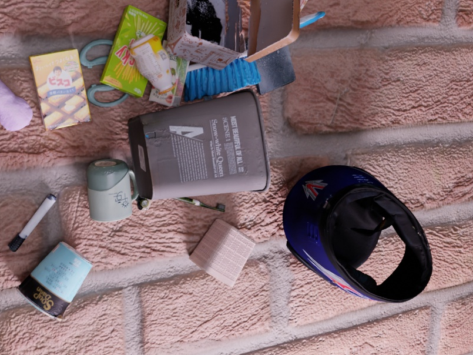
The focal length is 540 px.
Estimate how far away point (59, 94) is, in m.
0.986
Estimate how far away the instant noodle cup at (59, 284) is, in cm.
103.7
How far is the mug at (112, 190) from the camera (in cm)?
105.7
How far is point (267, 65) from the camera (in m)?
1.053
